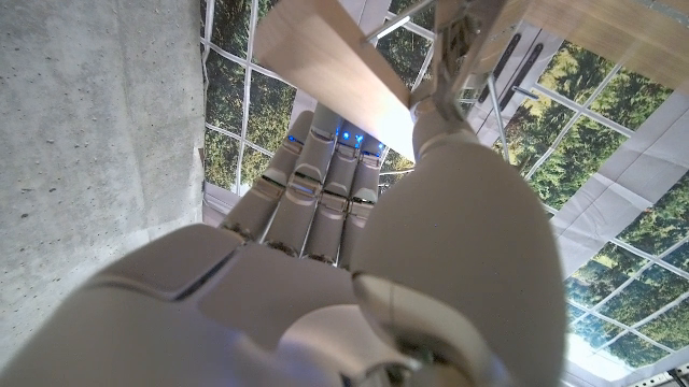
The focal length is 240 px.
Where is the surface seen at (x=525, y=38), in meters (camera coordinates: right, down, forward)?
(0.350, -0.283, 0.451)

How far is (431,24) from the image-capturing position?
471 millimetres

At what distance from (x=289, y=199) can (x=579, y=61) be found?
0.64m

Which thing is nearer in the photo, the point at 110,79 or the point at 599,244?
the point at 110,79

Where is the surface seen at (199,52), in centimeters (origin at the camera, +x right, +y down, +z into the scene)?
(-34.7, -33.5, 58.5)

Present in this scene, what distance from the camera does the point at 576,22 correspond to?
34.5cm

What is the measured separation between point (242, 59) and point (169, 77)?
19.1 cm

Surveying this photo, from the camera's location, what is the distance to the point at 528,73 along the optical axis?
0.47 m

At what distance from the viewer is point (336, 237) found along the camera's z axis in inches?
4.26

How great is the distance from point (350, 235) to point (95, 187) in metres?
0.68

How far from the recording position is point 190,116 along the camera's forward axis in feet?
2.26

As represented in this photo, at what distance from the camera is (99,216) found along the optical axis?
0.56 m

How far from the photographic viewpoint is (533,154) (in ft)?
1.76

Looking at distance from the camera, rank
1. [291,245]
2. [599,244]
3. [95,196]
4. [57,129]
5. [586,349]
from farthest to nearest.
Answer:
[586,349]
[599,244]
[95,196]
[57,129]
[291,245]

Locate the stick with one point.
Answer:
(327, 59)

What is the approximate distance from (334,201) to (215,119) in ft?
2.16

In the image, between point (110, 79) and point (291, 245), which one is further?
point (110, 79)

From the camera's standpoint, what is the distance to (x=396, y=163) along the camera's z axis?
0.61m
